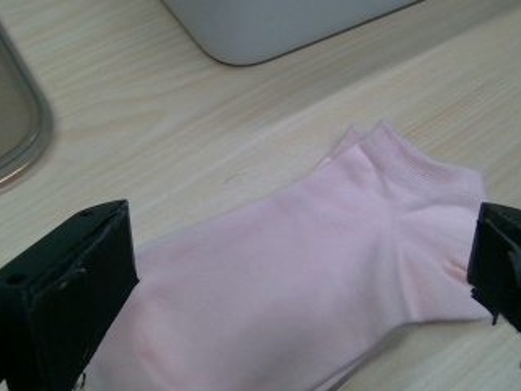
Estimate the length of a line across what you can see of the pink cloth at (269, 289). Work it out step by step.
Actual size ≈ 20.1 cm
Endpoints: (88, 370), (484, 194)
Size in the image = √((484 − 88)² + (370 − 194)²) = 433 px
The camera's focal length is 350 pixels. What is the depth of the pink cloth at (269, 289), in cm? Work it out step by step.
Depth = focal length × actual size / size in the image = 350 × 20.1 / 433 = 16.2 cm
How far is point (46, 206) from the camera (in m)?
0.17
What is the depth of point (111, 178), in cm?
17.8
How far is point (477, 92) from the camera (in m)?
0.22
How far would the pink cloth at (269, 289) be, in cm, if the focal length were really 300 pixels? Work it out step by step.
Depth = focal length × actual size / size in the image = 300 × 20.1 / 433 = 13.9 cm
